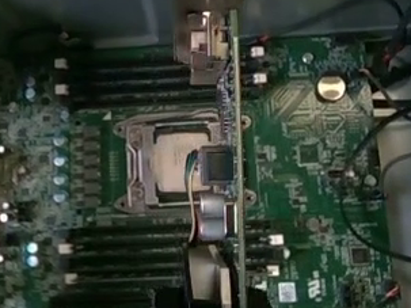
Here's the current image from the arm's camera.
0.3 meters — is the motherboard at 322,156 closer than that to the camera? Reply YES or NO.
NO
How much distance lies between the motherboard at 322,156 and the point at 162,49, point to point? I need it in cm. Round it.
approximately 14 centimeters
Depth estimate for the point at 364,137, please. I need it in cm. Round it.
approximately 41 centimeters
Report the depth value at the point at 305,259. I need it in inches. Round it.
approximately 16 inches
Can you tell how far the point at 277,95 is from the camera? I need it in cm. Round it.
approximately 41 centimeters
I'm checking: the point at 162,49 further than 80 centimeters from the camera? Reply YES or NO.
NO
